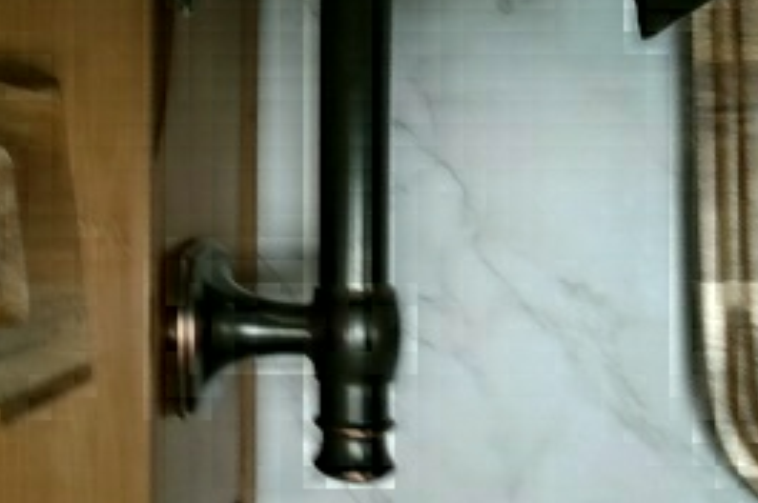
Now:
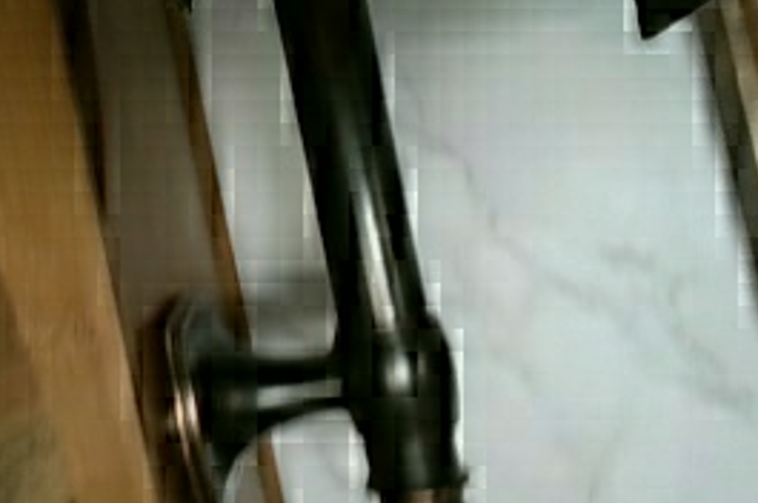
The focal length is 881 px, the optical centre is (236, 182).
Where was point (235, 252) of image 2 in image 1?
[257, 223]
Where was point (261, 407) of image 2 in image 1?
[245, 336]
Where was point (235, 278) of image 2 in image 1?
[254, 245]
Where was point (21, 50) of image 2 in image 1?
[122, 22]
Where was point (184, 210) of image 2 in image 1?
[220, 174]
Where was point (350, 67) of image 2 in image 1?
[370, 85]
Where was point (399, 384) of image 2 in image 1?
[355, 338]
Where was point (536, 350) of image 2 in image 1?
[490, 356]
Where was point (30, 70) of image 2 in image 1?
[125, 38]
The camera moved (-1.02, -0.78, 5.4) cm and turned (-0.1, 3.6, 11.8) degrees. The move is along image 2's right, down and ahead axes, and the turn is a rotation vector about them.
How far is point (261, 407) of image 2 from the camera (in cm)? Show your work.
Same point in image 1: (245, 336)
Lens distortion: small
Without the rotation = (245, 336) rotated by (0.1, -3.6, -11.8) degrees = (221, 335)
Parallax in y = 335 - 407 = -72 px
Pixels from centre = 335 - 182 = 153 px
Depth = (focal length * move down - pixels from centre * move ahead) / parallax = (881 * (-0.78) - 153 * 5.4) / (-72) = (-687.18 - 826.2) / (-72) = -1513.38 / (-72) = 21.0 cm
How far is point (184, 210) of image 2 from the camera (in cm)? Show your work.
Same point in image 1: (220, 174)
Lens distortion: small
Without the rotation = (220, 174) rotated by (0.1, -3.6, -11.8) degrees = (163, 182)
Parallax in y = 182 - 210 = -28 px
Pixels from centre = 182 - 182 = 0 px
Depth = (focal length * move down - pixels from centre * move ahead) / parallax = (881 * (-0.78) - 0 * 5.4) / (-28) = (-687.18 - 0) / (-28) = -687.18 / (-28) = 24.5 cm
